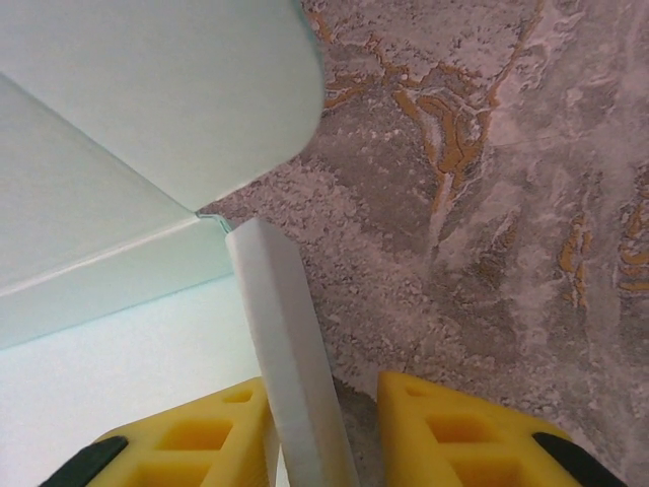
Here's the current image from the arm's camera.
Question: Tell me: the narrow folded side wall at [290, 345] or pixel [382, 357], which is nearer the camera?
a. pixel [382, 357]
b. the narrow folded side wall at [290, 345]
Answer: b

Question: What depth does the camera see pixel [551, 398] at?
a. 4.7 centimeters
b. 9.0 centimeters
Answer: b

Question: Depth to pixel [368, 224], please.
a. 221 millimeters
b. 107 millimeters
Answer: b

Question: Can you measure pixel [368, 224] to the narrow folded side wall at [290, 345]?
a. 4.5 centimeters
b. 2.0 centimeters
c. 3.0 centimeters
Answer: a

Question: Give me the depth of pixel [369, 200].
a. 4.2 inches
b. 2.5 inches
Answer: a

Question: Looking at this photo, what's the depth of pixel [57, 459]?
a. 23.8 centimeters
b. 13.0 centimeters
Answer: b

